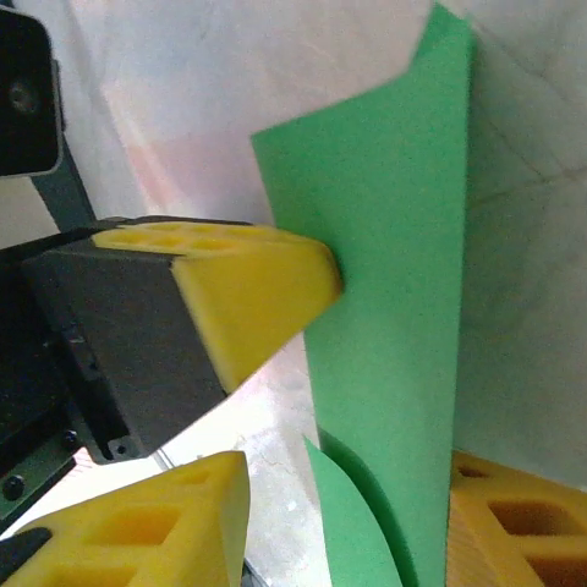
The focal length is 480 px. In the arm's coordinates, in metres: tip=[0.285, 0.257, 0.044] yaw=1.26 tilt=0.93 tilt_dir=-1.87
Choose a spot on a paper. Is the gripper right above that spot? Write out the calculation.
Paper: pixel (391, 245)
Where the gripper would land: (436, 414)
Error right in the image ≈ -0.018 m
Error up in the image ≈ 0.035 m
Image right, in the arm's axes = (cos(yaw), sin(yaw)) = (cos(1.26), sin(1.26)) = (0.306, 0.952)
Image up, in the arm's axes = (-sin(yaw), cos(yaw)) = (-0.952, 0.306)
Move = error right * image right + error up * image up = -0.018 * (0.306, 0.952) + 0.035 * (-0.952, 0.306) = (-0.039, -0.006) m
New position = tip + move = (0.285, 0.257) + (-0.039, -0.006) = (0.246, 0.251) m
Length of the move = sqrt((-0.039)^2 + (-0.006)^2) = 0.039 m
Lined up (within 0.02 m)? 0.039 >= 0.02, so no
